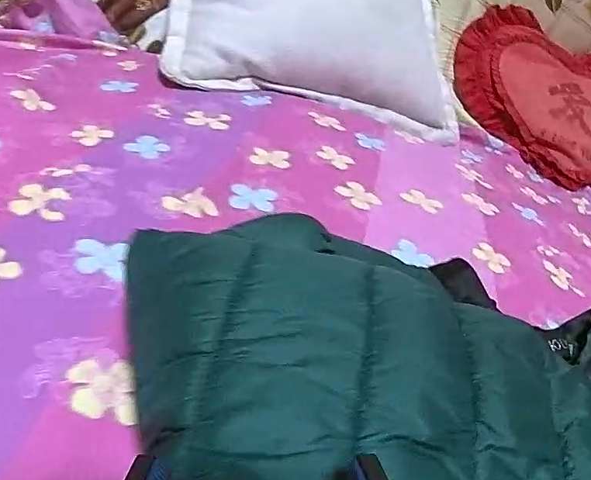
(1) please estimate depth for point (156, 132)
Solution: approx. 412 mm
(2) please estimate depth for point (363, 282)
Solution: approx. 192 mm
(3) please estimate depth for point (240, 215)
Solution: approx. 337 mm
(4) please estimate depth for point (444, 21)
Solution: approx. 795 mm
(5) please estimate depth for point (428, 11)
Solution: approx. 691 mm
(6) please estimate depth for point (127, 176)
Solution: approx. 344 mm
